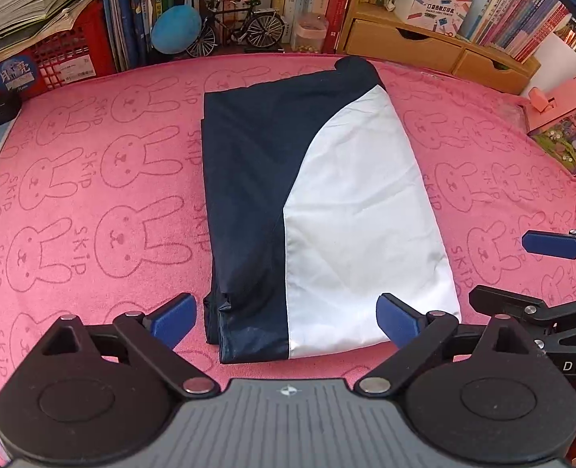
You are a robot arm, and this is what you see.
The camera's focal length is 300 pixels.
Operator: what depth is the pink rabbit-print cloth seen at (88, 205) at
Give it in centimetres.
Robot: 27.3 cm from the camera.
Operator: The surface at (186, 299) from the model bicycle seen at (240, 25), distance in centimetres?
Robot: approx 43.5 cm
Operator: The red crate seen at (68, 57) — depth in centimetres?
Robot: 29.6 cm from the camera.
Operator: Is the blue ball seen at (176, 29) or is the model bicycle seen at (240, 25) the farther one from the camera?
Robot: The model bicycle is the farther one.
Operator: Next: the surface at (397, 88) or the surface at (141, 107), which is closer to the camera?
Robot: The nearer one is the surface at (141, 107).
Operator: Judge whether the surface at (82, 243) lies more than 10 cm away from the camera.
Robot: Yes.
